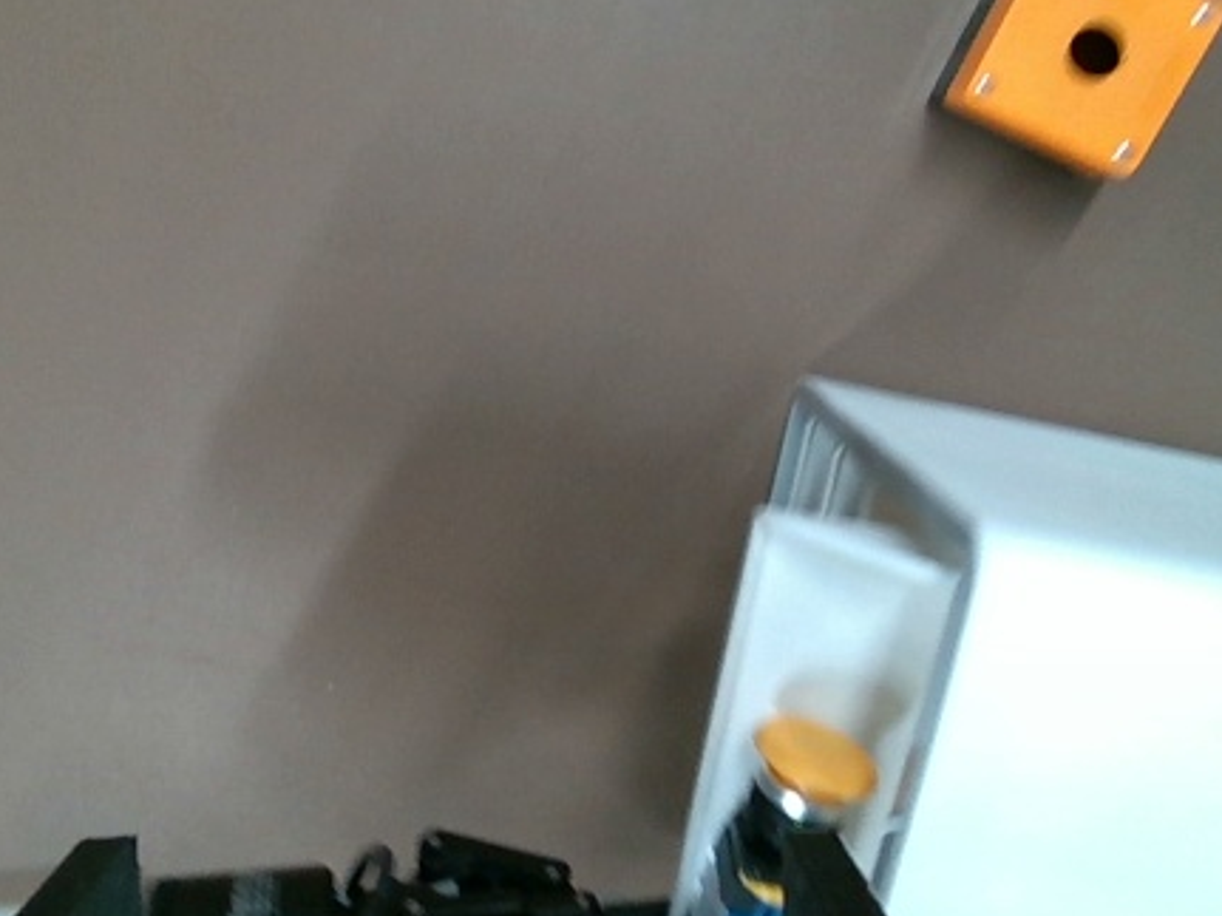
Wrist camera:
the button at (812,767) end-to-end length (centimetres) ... 4.0
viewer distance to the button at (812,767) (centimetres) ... 33.6
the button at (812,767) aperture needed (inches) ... 0.9
